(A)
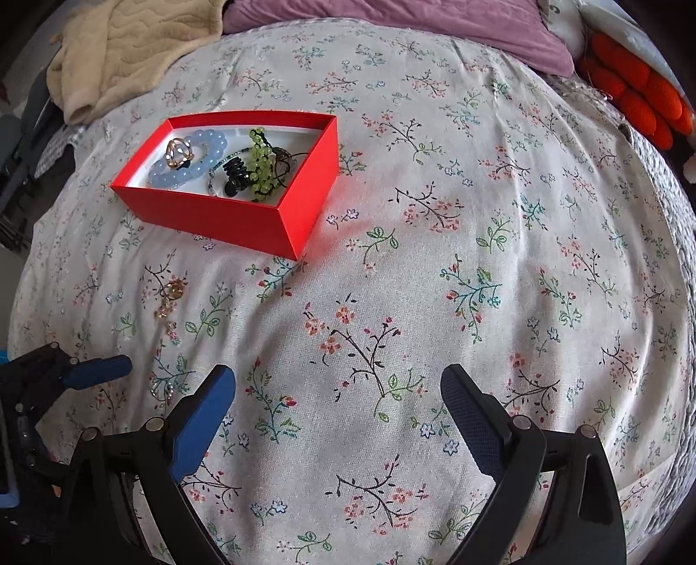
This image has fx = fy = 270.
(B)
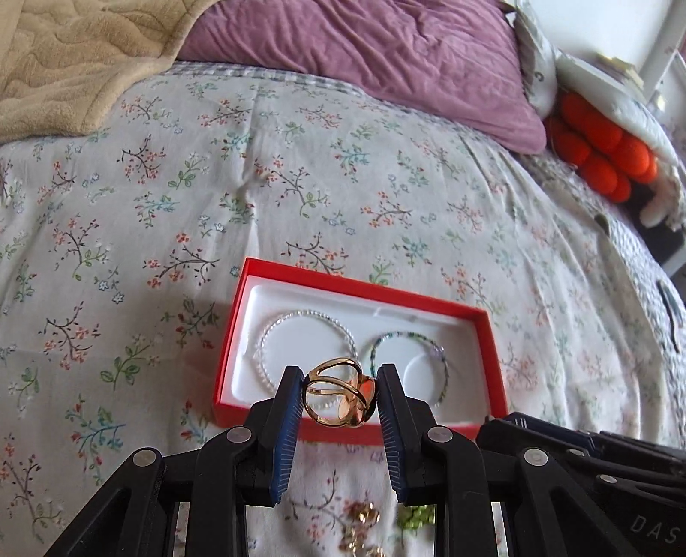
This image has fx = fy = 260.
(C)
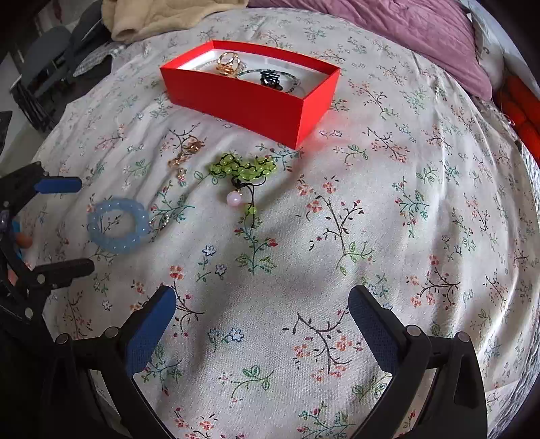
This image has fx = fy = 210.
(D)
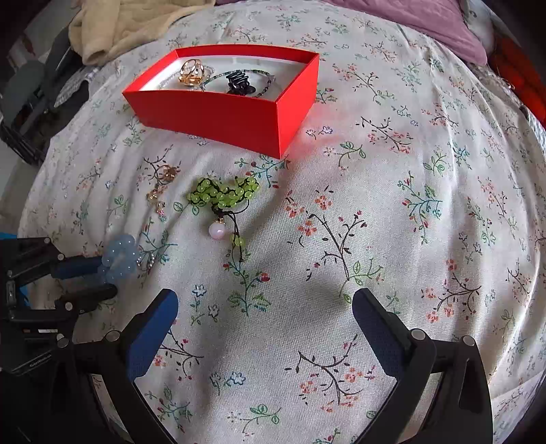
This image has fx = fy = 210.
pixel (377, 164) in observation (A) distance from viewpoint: 206mm
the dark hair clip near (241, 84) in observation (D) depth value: 135mm
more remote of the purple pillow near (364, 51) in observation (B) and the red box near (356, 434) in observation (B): the purple pillow
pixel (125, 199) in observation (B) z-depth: 241mm
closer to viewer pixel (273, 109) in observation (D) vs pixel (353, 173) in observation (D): pixel (273, 109) in observation (D)
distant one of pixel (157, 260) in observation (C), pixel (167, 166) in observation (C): pixel (167, 166) in observation (C)
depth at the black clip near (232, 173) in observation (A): 153mm
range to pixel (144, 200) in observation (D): 164mm
